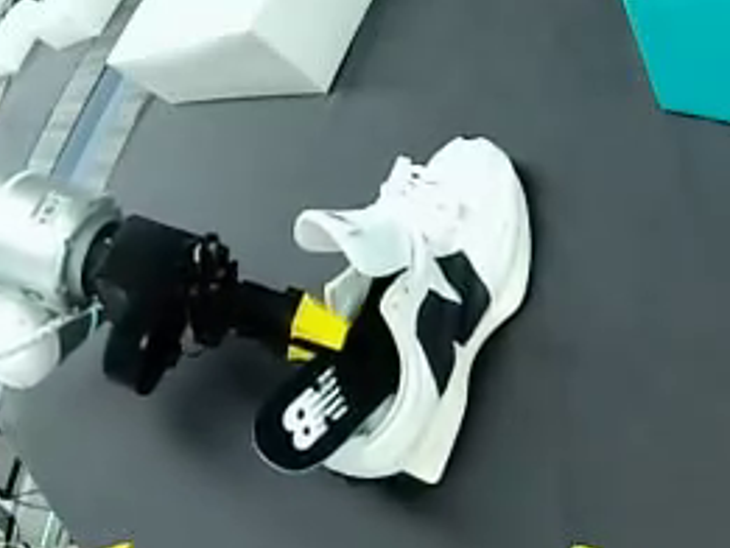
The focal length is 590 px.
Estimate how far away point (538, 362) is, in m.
0.43
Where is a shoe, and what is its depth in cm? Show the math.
Pixel: (446, 227)
Endpoints: (403, 160), (444, 470)
Size in pixels = √((444 - 403)² + (470 - 160)²) = 313 px
Physical size ≈ 24.6 cm
Distance from the camera = focal length × physical size / size in pixels = 590 × 24.6 / 313 = 46.4 cm
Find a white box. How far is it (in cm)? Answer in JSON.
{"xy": [253, 12], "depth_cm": 55.2}
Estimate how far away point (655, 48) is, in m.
0.34
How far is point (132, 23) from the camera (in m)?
0.78
